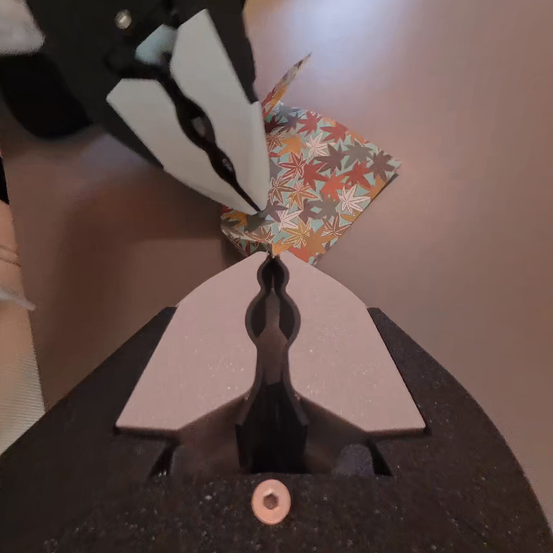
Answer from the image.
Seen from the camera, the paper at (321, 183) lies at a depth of 0.197 metres.
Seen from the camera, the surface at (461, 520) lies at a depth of 0.049 metres.
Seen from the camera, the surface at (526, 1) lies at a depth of 0.219 metres.
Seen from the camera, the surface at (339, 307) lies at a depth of 0.096 metres.
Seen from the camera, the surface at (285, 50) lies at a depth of 0.242 metres.
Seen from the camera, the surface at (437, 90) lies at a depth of 0.206 metres.
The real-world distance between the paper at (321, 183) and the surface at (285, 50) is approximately 0.122 metres.
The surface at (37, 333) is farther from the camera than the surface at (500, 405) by 0.054 metres.
